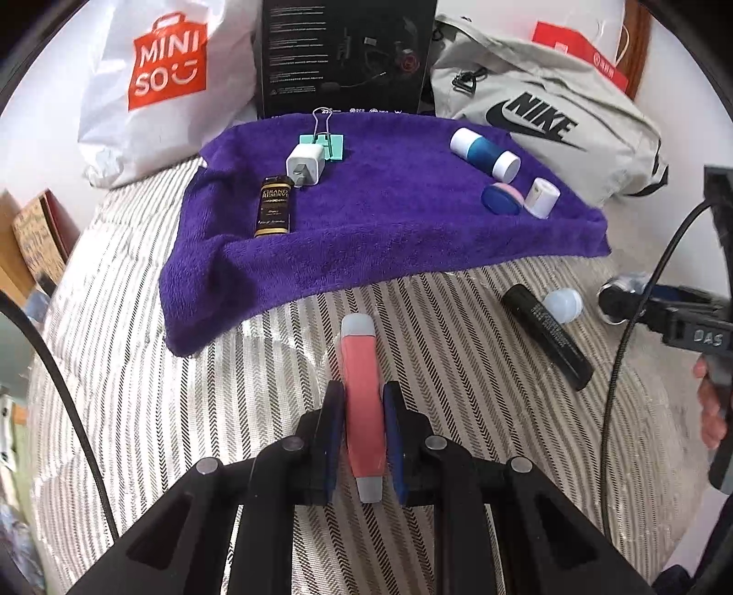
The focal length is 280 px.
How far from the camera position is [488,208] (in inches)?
8.42

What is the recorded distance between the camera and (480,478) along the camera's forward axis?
0.214 ft

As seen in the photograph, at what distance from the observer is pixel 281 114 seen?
27.7cm

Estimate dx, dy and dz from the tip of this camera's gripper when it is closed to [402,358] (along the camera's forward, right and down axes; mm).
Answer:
(9, 20, -14)

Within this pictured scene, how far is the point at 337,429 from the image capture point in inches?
3.55

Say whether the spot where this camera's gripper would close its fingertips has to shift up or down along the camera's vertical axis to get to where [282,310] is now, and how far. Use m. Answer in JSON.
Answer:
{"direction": "up", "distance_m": 0.039}

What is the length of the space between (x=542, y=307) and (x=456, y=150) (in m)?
0.210

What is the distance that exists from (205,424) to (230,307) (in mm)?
60

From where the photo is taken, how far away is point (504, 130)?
10.72 inches

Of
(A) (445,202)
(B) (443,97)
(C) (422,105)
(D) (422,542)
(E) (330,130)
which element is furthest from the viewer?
(C) (422,105)

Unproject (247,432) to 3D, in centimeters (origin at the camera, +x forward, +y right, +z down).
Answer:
(11.3, -5.2, 5.2)

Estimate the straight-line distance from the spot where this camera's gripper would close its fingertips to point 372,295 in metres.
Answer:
0.056

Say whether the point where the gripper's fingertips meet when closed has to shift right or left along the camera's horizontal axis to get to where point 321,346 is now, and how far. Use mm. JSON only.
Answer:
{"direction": "left", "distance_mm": 20}

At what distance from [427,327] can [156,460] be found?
0.159 m

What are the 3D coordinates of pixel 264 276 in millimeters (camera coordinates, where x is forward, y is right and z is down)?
(135, -49, -21)

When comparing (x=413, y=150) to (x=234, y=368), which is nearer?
(x=234, y=368)

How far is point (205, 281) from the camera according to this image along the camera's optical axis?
0.109 metres

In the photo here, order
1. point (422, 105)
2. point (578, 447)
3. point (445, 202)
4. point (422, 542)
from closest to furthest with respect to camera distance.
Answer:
1. point (422, 542)
2. point (578, 447)
3. point (445, 202)
4. point (422, 105)

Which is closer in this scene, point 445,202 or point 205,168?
point 205,168

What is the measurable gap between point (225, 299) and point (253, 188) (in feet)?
0.393

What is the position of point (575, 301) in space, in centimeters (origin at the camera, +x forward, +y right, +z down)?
(14.6, 14.0, -1.0)

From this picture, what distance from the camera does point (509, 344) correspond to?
0.487 ft

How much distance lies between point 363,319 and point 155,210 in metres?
0.228

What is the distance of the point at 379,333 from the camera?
5.75 inches

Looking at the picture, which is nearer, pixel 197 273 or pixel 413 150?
pixel 197 273

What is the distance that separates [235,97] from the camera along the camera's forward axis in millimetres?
221

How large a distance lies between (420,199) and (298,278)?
12.8cm
